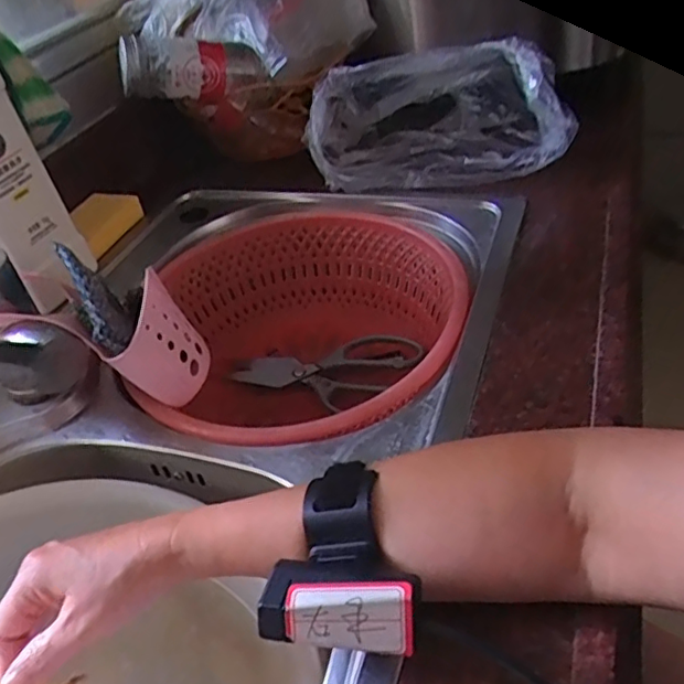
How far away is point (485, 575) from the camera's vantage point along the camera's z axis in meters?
0.309

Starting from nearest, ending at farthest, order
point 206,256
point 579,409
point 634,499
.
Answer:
point 634,499, point 579,409, point 206,256

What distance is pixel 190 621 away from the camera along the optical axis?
0.453m

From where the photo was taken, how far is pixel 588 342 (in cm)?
47.1

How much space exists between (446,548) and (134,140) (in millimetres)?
682

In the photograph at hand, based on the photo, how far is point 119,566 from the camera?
1.096ft

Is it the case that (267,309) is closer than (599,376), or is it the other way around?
(599,376)

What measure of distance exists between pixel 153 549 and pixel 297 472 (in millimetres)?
123

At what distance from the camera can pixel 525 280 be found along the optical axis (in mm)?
535

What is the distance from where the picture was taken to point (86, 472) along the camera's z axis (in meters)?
0.490

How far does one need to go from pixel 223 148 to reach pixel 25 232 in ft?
1.001

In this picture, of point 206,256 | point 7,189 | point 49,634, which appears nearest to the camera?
point 49,634

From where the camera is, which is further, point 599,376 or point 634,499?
point 599,376

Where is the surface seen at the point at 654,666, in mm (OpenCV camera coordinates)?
(255, 265, 530)

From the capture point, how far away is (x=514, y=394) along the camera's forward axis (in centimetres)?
44.2

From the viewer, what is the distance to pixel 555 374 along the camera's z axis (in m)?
0.453

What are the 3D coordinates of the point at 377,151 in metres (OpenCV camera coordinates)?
(0.039, -0.206, 0.706)

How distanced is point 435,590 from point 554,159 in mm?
481

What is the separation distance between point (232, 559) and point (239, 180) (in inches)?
22.86

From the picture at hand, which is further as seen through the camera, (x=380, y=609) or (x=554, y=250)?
(x=554, y=250)

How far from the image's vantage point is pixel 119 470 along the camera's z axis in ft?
1.617

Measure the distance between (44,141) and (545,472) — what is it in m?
0.512

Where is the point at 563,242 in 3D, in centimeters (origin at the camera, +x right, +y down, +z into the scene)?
(19.1, -8.6, 56.3)
